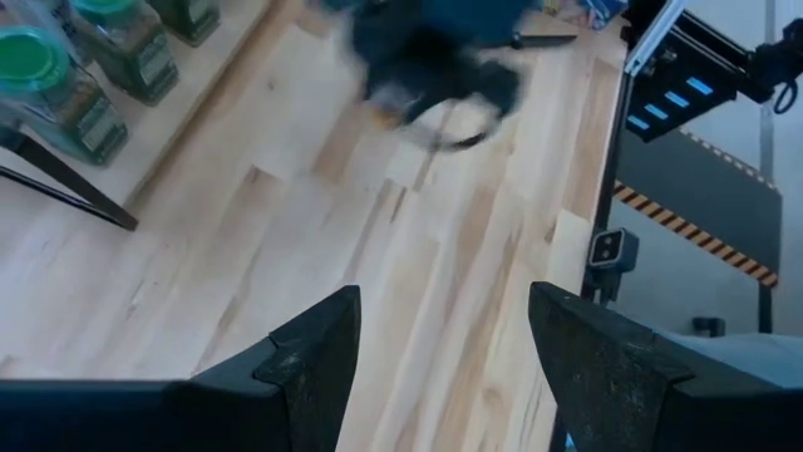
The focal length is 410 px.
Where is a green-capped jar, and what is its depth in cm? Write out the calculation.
Location: (54, 94)
Edges: (28, 122), (80, 69)
Apparent size = sqrt((80 - 28)**2 + (122 - 69)**2) = 74 px
True size ~ 4.8 cm
Depth = focal length * true size / apparent size = 410 * 4.8 / 74 = 26.6 cm
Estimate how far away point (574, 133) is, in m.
0.563
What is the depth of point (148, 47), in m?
0.304
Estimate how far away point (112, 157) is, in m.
0.331
